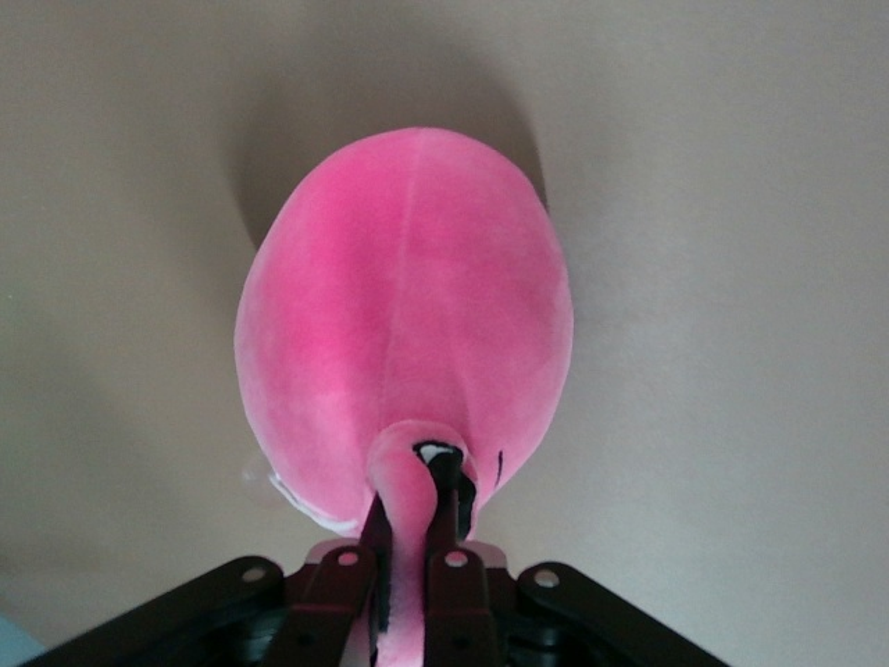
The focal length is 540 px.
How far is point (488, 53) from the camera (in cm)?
21.9
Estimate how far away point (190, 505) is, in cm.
45.8
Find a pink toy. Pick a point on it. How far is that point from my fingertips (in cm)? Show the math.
Where the fingertips would meet: at (414, 543), depth ~ 16.4 cm
Pink toy: at (406, 309), depth ~ 16.2 cm
Ahead = object depth - fingertip depth = 16.2 - 16.4 = -0.2 cm
Right of the fingertips ~ -0.2 cm
Down from the fingertips ~ -7.1 cm
Straight-line distance = sqrt(ahead**2 + right**2 + down**2) = sqrt((-0.2)**2 + (-0.2)**2 + (-7.1)**2) = 7.1 cm
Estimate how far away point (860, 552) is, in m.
0.367
